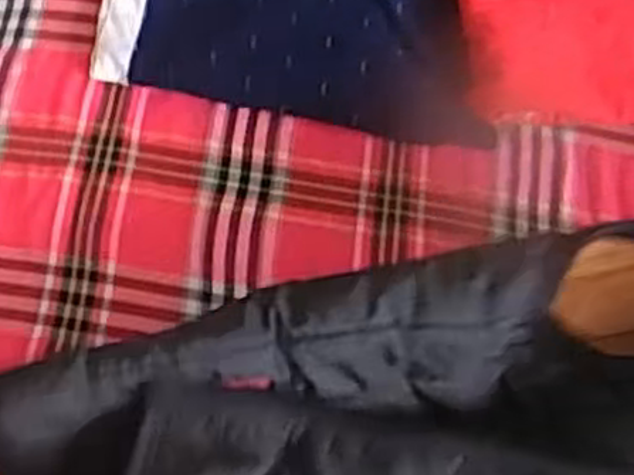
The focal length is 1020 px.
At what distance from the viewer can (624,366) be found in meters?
0.598

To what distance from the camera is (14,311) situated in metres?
0.687

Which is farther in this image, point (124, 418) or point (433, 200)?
point (433, 200)

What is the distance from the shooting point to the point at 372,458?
611mm

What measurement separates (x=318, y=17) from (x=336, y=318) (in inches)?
10.11

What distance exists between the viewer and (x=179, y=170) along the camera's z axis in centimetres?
73.3

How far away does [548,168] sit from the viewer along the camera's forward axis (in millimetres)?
776

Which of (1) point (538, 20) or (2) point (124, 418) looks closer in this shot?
(2) point (124, 418)

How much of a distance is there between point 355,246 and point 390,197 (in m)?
0.048

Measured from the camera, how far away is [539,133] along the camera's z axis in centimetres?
77.7

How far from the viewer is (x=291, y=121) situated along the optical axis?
0.747m

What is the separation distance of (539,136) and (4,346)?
1.367 feet

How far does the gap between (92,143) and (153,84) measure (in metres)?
0.063

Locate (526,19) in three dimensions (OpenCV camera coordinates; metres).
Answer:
(0.154, -0.161, 0.754)

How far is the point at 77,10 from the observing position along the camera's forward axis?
0.764 meters

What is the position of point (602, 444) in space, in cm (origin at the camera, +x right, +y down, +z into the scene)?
(16.0, 11.6, 59.5)

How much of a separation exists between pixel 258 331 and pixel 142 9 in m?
0.290

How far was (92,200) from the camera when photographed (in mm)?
718

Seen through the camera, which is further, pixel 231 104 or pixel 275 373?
pixel 231 104

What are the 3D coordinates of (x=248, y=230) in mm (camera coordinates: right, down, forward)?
(-49, -5, 729)

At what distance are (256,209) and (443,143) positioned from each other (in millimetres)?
145
